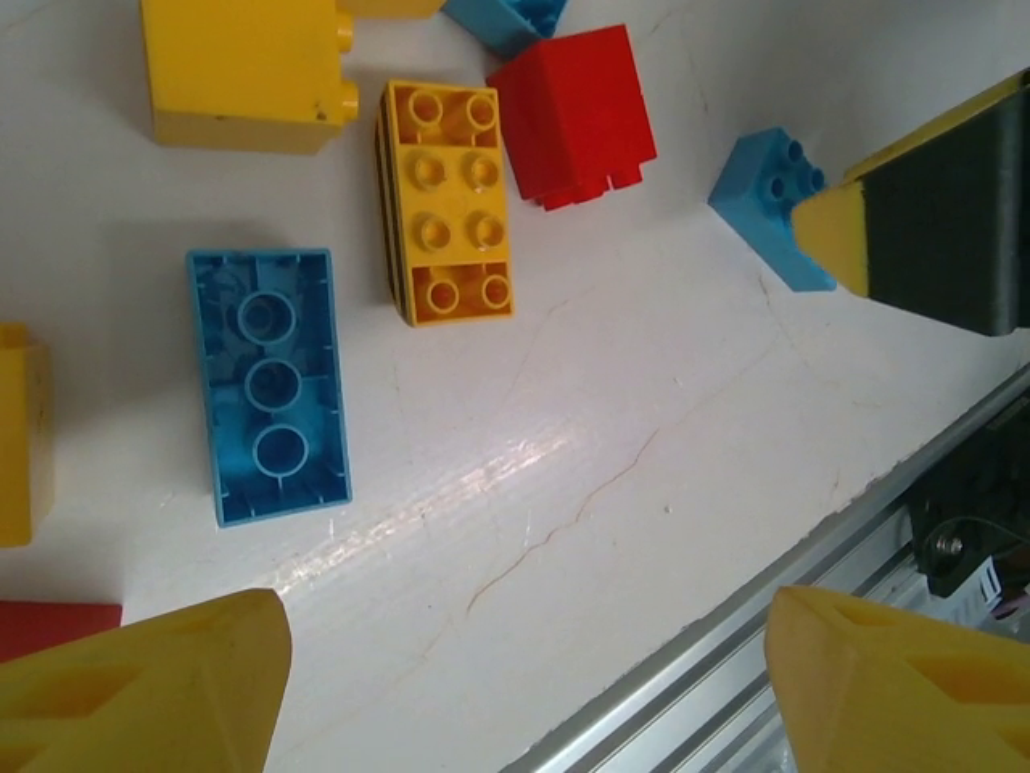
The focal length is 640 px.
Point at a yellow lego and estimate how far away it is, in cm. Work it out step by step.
Position in the image: (449, 202)
Edges: (433, 82), (454, 321)
Size in the image = sqrt((454 - 433)^2 + (321 - 82)^2) = 240 px
Physical size: about 6.3 cm
Depth = focal length * physical size / size in the image = 640 * 6.3 / 240 = 16.8 cm
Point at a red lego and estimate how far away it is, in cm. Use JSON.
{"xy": [572, 115], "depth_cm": 17.4}
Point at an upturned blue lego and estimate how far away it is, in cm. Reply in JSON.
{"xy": [271, 384], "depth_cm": 15.3}
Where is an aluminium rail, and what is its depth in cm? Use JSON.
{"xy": [902, 500], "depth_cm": 33.2}
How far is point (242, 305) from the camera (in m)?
0.15
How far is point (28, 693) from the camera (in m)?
0.07
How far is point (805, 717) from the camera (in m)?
0.08
